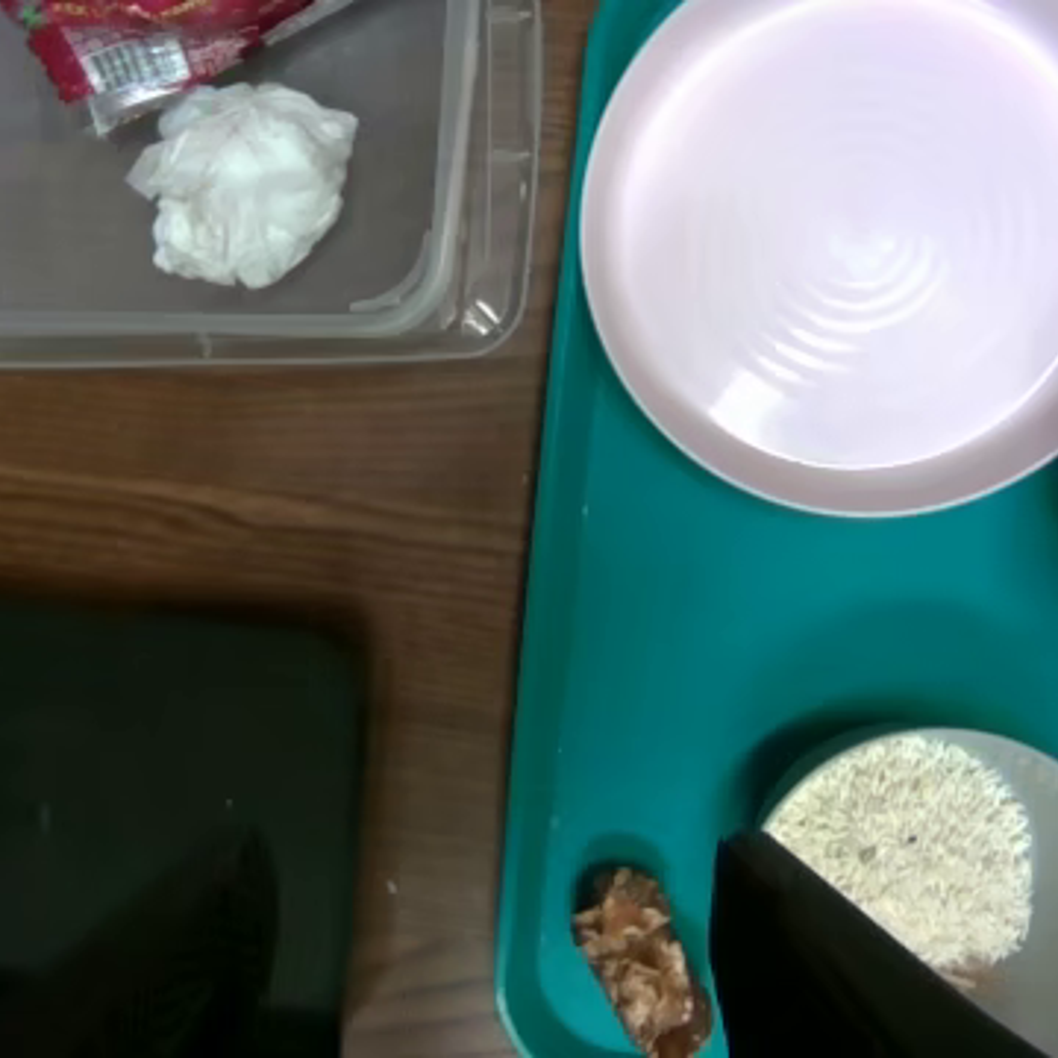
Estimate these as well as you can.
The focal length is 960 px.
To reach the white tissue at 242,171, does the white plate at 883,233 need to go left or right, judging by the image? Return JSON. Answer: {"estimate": "left"}
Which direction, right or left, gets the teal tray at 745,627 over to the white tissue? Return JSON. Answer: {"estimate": "left"}
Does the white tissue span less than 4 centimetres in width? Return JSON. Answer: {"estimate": false}
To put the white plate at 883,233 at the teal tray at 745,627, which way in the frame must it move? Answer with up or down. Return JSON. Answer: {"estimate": "down"}
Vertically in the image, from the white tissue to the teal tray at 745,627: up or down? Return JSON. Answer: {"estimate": "down"}
